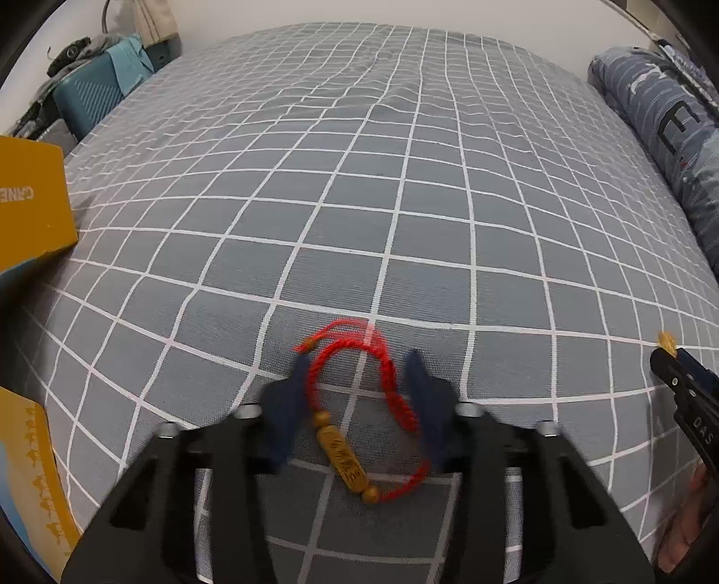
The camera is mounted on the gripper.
greater camera distance (the spot at column 454, row 240, the spot at column 559, row 401) - the spot at column 454, row 240
closest to lens, the spot at column 195, row 324 or the spot at column 415, row 240 - the spot at column 195, row 324
the spot at column 337, row 245 camera depth - 15.3 cm
farther one between the spot at column 472, row 305 and the spot at column 471, row 145 - the spot at column 471, row 145
Euclidean the spot at column 337, row 245–the spot at column 471, row 145 - 18.7 cm
